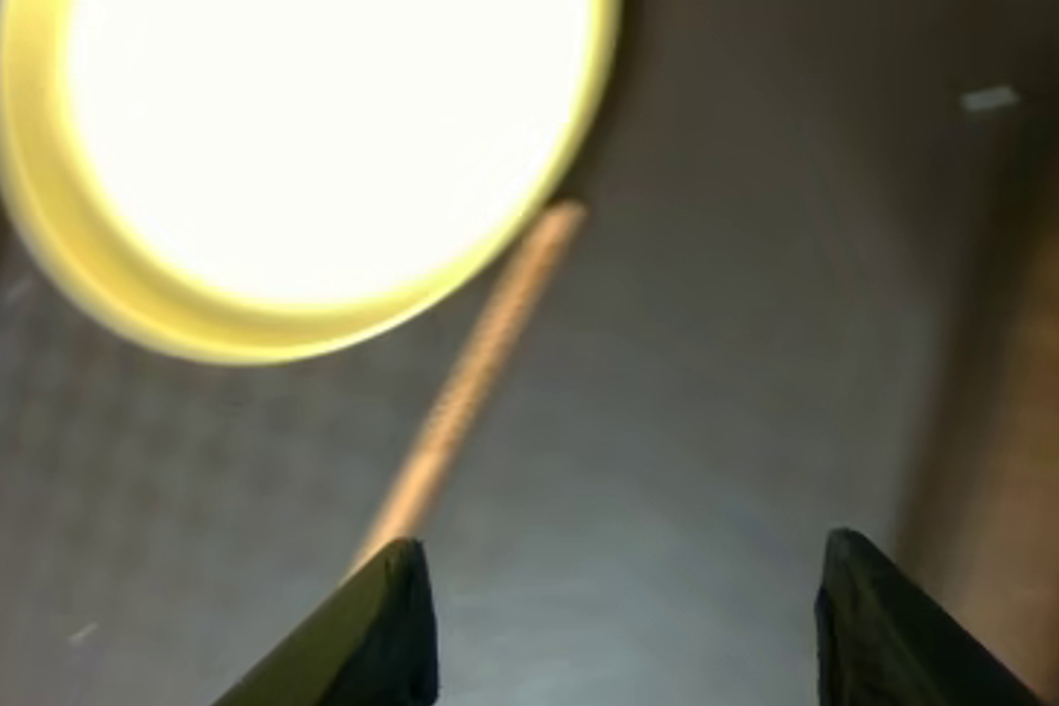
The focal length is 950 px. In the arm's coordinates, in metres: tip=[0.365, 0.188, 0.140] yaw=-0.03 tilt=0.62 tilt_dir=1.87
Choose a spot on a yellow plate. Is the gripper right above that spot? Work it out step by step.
Yellow plate: at (301, 39)
Where the gripper would land: (739, 497)
Error right in the image ≈ -0.126 m
Error up in the image ≈ 0.128 m
Image right, in the arm's axes = (cos(yaw), sin(yaw)) = (cos(-0.03), sin(-0.03)) = (1.000, -0.030)
Image up, in the arm's axes = (-sin(yaw), cos(yaw)) = (0.030, 1.000)
Move = error right * image right + error up * image up = -0.126 * (1.000, -0.030) + 0.128 * (0.030, 1.000) = (-0.122, 0.132) m
Goal = tip + move = (0.365, 0.188) + (-0.122, 0.132) = (0.243, 0.320) m
Length of the move = sqrt((-0.122)^2 + 0.132^2) = 0.180 m
Lined up (within 0.02 m)? 0.180 >= 0.02, so no
